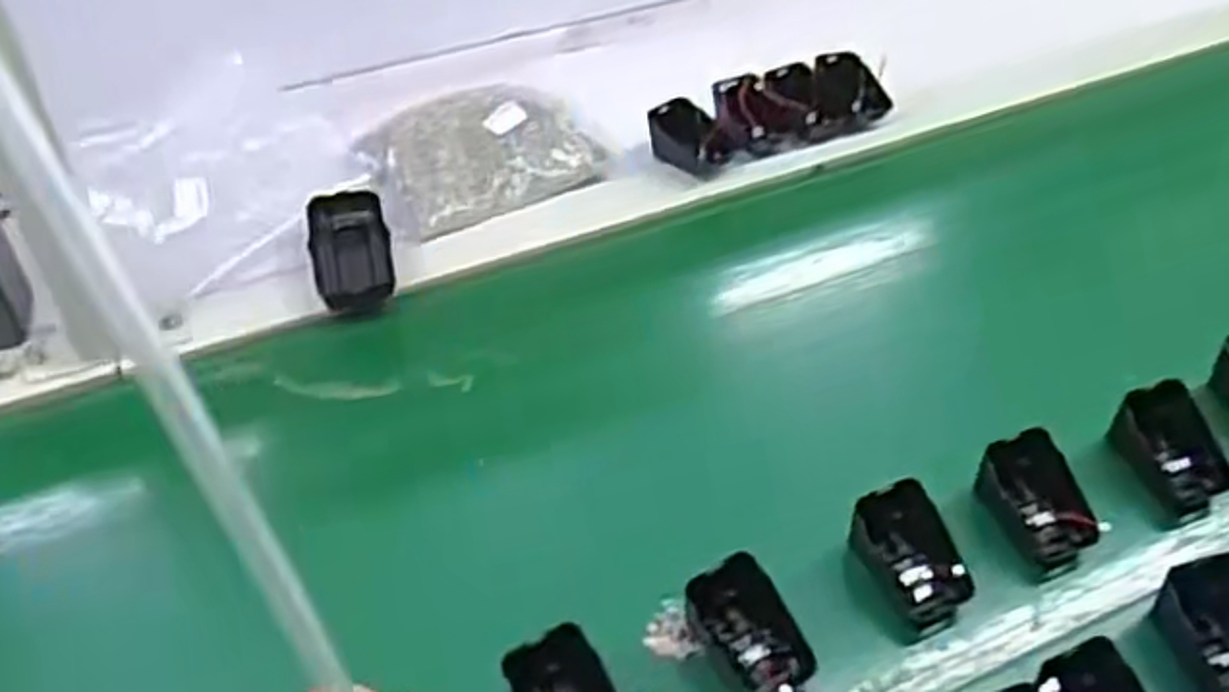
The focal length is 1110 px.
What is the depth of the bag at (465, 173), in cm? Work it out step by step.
Opposite edges: (378, 190), (579, 120)
Actual size ≈ 16.0 cm
Apparent size = sqrt((579 - 378)^2 + (190 - 120)^2) = 213 px
Distance from the camera = focal length * actual size / apparent size = 1110 * 16.0 / 213 = 83.4 cm
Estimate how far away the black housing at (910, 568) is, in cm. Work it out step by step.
Opposite edges: (869, 491), (952, 622)
Actual size ≈ 8.1 cm
Apparent size = sqrt((952 - 869)^2 + (622 - 491)^2) = 155 px
Distance from the camera = focal length * actual size / apparent size = 1110 * 8.1 / 155 = 58.0 cm
